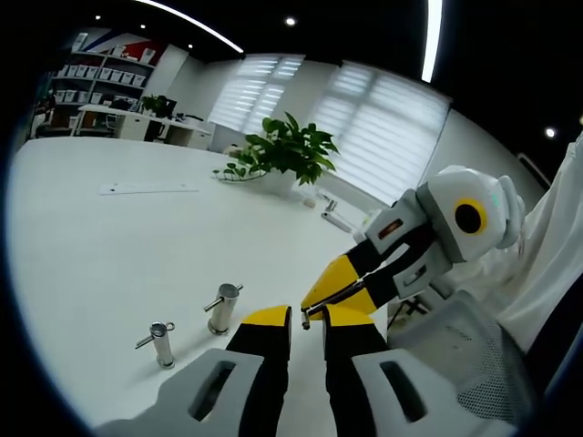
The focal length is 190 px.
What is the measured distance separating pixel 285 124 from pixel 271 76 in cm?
294.1

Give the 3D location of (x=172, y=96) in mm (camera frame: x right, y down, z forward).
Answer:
(-3343, -3180, 3268)

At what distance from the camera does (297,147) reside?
0.71 meters

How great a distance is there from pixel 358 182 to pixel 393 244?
2.31 metres

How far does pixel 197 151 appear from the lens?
3.075ft

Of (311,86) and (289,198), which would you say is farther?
(311,86)

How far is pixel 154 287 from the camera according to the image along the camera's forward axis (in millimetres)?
170

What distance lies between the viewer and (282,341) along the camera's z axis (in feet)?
0.24

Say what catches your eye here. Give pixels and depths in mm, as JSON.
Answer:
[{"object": "thin cotter pin", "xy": [306, 318], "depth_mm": 124}]

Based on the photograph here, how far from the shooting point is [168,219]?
0.975ft

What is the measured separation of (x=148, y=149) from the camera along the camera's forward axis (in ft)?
1.88

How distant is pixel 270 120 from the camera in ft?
2.49

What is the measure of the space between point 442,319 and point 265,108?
3.34m

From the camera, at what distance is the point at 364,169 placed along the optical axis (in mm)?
2269

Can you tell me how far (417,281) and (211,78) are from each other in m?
5.21

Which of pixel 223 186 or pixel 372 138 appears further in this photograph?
pixel 372 138

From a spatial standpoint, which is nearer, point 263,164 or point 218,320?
point 218,320

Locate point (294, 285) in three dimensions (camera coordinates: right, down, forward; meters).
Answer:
(-0.017, 0.109, 0.323)
